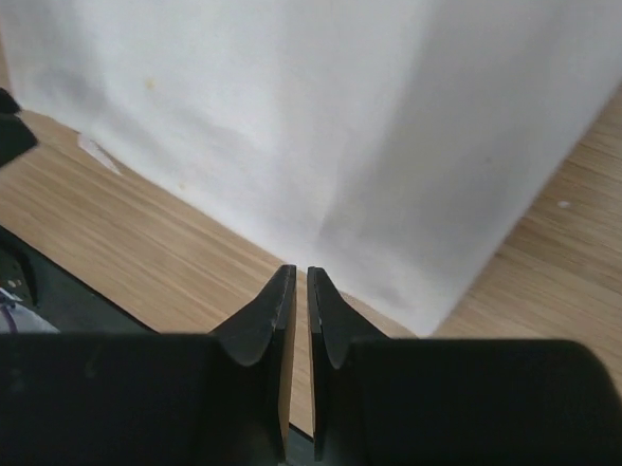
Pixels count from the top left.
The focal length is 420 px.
quick q: pixel (443, 295) under 42cm from the cam? (Y/N) -> Y.
Work out how far pixel (184, 22) is from the camera's viewpoint. Use centimetres. Roughly is fine. Leave out the unit. -> 16
Looking at this photo, what's the depth of pixel (550, 271), in centimetres? Roughly is fine. Leave out the unit. -> 14
Tell me the distance from the viewpoint to pixel (369, 151). Use centimetres. Roughly is fine. Leave out the unit. -> 15
